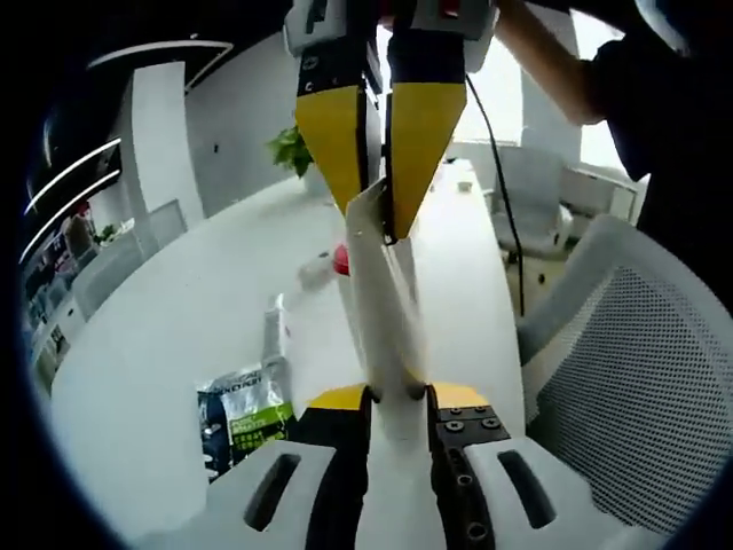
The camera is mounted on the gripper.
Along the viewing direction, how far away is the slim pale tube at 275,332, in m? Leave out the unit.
0.233
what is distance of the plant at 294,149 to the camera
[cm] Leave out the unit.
73.2
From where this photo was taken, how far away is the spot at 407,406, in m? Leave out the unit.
0.111
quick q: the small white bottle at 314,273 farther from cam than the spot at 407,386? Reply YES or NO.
YES
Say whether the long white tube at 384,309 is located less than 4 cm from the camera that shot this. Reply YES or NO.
NO
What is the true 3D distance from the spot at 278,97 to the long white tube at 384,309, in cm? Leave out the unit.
262.8
